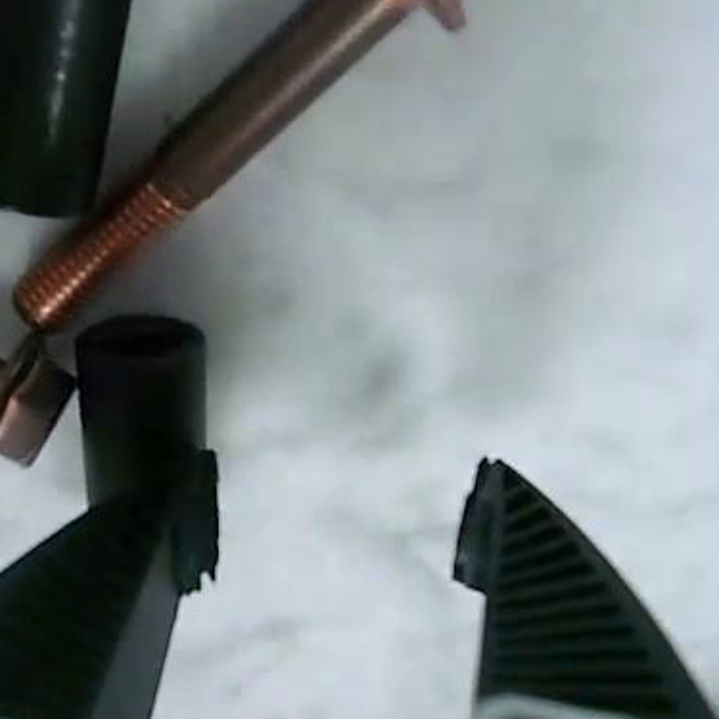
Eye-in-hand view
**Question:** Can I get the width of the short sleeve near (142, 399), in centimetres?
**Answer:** about 1.7 cm

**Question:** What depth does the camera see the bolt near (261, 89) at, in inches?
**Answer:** about 4.0 in

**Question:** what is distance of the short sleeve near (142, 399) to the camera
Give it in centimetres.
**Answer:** about 11.4 cm

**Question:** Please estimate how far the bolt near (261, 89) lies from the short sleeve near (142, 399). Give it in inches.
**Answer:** about 1.7 in

